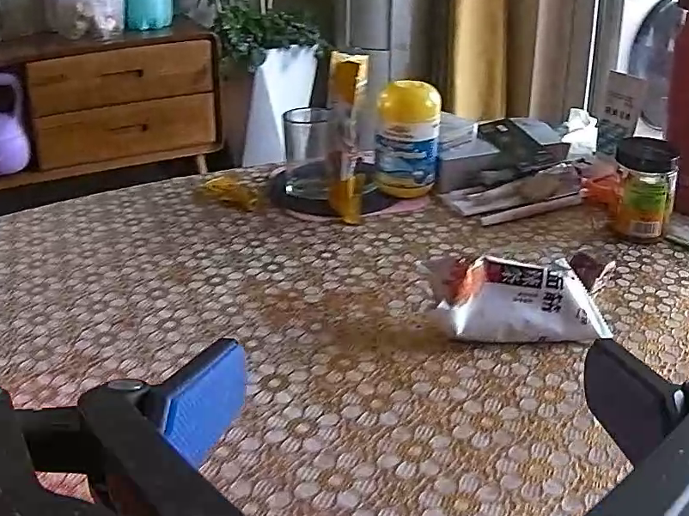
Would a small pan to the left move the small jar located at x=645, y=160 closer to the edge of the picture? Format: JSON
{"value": "yes"}
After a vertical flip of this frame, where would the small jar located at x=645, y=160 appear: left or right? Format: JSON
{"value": "right"}
